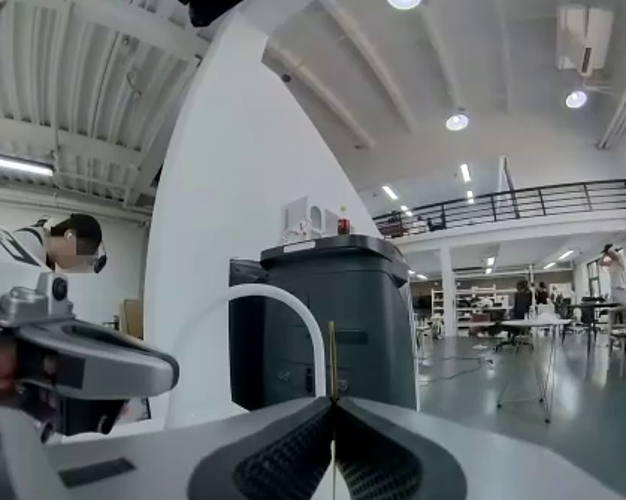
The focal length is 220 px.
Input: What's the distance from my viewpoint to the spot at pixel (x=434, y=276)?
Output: Estimated at 546.6 cm.
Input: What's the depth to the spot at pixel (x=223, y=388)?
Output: Roughly 65.2 cm.
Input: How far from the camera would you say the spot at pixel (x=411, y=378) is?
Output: The spot at pixel (x=411, y=378) sits about 72.2 cm away.
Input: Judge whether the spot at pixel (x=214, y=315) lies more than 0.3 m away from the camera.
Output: Yes
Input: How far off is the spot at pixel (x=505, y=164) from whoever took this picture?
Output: I'd say 423.8 cm.
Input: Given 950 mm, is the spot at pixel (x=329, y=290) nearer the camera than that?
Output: Yes
